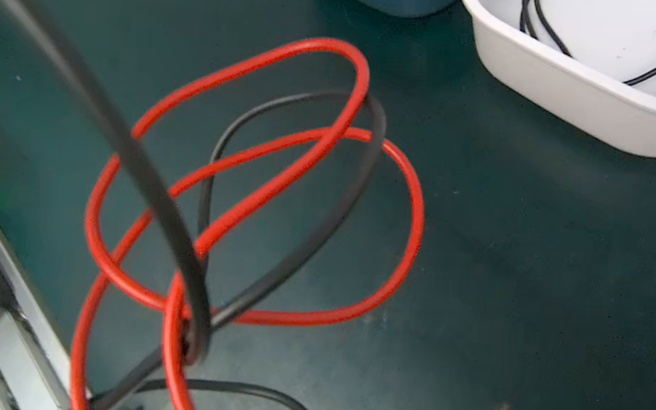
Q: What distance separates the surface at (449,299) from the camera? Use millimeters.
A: 263 millimeters
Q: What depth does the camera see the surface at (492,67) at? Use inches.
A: 11 inches
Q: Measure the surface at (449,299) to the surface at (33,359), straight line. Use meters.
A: 0.27 meters
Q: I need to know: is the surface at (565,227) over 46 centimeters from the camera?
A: nope
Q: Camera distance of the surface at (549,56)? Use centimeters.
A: 23 centimeters
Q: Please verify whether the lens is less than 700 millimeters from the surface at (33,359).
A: yep
